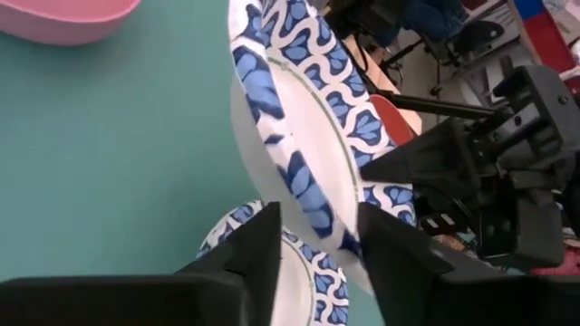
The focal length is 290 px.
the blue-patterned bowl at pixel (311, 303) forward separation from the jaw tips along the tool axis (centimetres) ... 16.8
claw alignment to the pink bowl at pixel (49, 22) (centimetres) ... left: 18.6, up: 8.2
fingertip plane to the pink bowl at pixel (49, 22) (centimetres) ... 13.6
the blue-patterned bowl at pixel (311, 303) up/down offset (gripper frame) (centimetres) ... down: 21.1
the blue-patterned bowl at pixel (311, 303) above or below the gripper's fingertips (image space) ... below
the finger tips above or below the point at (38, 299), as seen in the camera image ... above
